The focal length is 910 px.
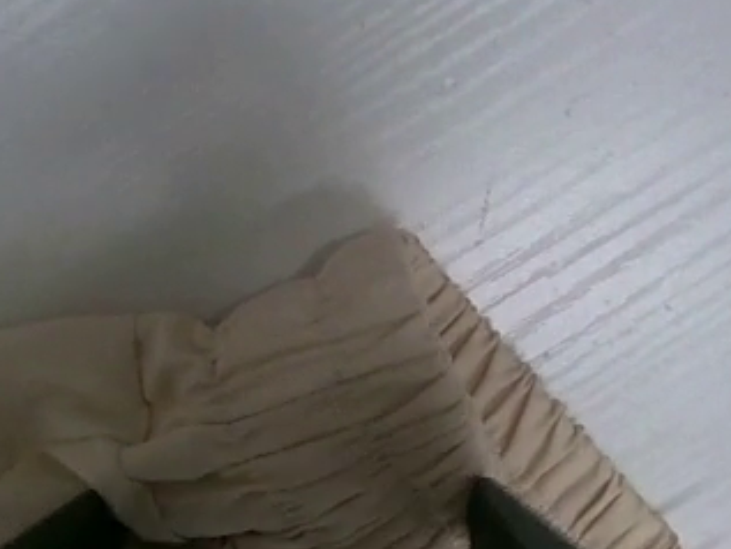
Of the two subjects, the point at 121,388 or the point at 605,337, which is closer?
the point at 121,388

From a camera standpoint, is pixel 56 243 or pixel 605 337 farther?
pixel 605 337

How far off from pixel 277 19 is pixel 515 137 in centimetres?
4.0

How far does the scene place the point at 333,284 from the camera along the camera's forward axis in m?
0.140

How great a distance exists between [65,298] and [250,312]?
1.15 inches

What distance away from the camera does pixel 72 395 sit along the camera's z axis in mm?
136

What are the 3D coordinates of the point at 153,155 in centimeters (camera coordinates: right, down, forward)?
(-3.2, -1.7, 13.6)

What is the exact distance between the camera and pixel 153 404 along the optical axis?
136mm

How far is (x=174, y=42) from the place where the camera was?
0.132 meters

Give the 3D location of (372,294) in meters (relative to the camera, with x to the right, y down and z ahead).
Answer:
(0.001, 0.003, 0.136)

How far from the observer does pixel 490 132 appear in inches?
5.67

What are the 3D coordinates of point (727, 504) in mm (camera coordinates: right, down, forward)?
(70, 45, 175)

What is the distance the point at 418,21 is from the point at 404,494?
7.1 cm

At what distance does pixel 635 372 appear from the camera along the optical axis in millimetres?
162

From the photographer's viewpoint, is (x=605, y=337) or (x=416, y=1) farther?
(x=605, y=337)

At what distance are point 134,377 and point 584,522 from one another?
86 mm

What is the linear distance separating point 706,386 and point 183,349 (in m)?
0.094

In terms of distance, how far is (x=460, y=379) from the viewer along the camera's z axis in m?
0.139

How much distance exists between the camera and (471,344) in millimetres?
149

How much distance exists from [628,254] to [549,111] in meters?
0.028

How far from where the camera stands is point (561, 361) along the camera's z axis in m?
0.159
